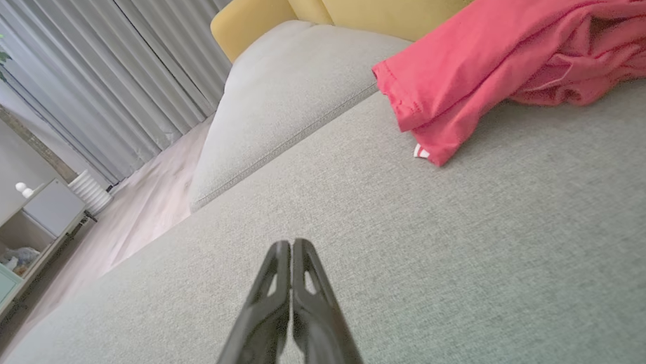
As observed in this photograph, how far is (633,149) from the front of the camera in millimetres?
190

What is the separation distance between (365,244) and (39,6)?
163.31 inches

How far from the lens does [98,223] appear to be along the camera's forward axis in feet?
8.921

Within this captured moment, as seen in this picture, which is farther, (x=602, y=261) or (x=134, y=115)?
(x=134, y=115)

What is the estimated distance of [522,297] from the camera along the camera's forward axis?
16.0cm

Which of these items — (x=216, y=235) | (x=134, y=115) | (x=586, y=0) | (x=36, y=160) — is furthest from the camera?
(x=134, y=115)

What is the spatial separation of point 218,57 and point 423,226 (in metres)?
3.678

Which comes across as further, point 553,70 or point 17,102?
point 17,102

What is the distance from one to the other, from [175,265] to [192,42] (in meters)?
3.545

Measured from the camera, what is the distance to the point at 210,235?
360 millimetres

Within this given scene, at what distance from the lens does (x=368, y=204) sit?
25.8 cm

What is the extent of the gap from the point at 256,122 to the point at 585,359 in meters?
0.661

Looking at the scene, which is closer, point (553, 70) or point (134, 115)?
point (553, 70)

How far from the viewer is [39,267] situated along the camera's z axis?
209.3 cm

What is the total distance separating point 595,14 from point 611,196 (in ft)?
0.339

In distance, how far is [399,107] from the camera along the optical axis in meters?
0.265

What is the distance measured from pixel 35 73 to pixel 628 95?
433.9cm

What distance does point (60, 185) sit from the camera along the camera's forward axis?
2611mm

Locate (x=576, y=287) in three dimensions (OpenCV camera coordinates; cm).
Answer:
(10.9, 4.5, 15.3)

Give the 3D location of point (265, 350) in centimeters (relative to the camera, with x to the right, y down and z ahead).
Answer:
(-1.2, 3.4, 6.6)

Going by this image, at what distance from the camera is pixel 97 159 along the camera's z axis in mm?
3608

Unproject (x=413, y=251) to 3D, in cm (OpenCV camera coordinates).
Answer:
(5.3, 4.1, 20.5)

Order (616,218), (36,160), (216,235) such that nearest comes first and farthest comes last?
(616,218) → (216,235) → (36,160)
